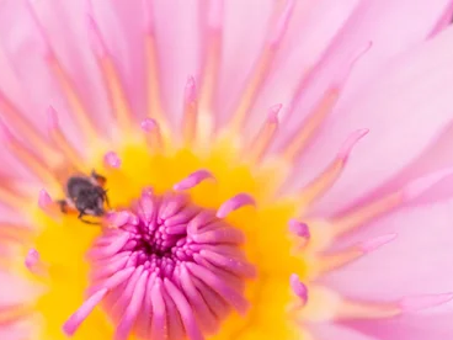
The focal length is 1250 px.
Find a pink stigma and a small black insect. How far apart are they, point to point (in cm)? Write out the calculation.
Pink stigma: at (168, 272), depth ≈ 12.2 cm
Small black insect: at (86, 196), depth ≈ 12.6 cm
Offset in the image plane ≈ 1.1 cm
Depth offset = 12.6 - 12.2 = 0.4 cm
Total distance = √(offset in the image plane² + depth offset²) = √(1.1² + 0.4²) = 1.2 cm
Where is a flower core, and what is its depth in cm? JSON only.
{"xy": [172, 279], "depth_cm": 12.2}
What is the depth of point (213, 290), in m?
0.12
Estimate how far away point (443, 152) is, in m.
0.12
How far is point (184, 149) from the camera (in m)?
0.14
